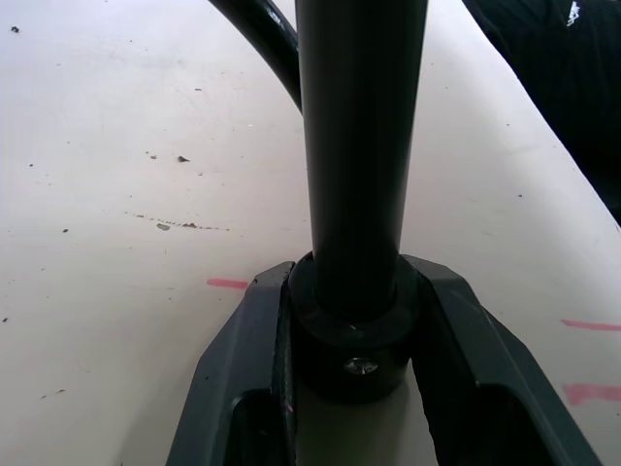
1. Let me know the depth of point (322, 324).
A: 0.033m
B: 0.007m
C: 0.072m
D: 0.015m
C
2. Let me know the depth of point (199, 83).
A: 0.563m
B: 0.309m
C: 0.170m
C
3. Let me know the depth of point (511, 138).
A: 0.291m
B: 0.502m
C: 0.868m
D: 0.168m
D
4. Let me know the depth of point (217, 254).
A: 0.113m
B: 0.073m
A
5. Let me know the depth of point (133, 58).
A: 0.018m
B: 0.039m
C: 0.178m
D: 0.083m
C
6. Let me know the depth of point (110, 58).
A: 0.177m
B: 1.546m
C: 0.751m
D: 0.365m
A
